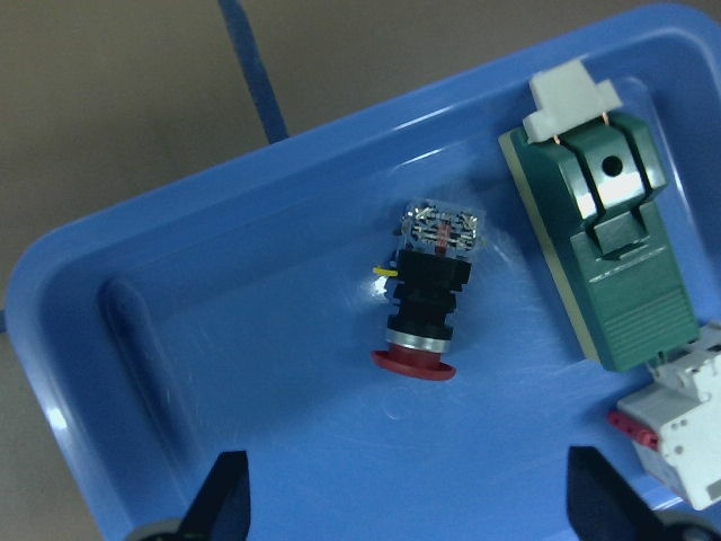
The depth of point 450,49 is 9.8 in.
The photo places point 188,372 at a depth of 9.7 in.
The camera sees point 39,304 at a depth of 8.3 in.
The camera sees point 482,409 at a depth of 10.1 in.
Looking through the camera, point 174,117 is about 9.5 in away.
